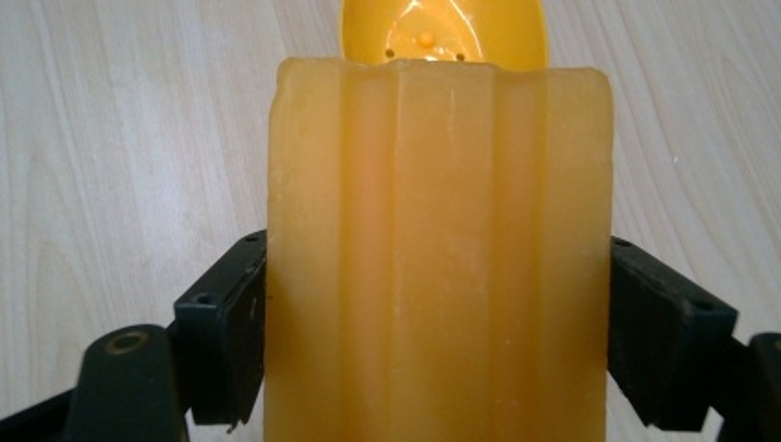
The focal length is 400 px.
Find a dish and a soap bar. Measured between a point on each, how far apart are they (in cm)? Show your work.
Dish: pixel (442, 28), depth ≈ 17.5 cm
Soap bar: pixel (439, 249), depth ≈ 7.3 cm
Gap in the image plane ≈ 9.1 cm
Depth gap = 17.5 - 7.3 = 10.2 cm
Total distance = √(gap in the image plane² + depth gap²) = √(9.1² + 10.2²) = 13.7 cm
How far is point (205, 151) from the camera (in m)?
0.187
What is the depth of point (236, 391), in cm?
6.8
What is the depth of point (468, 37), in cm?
17.4
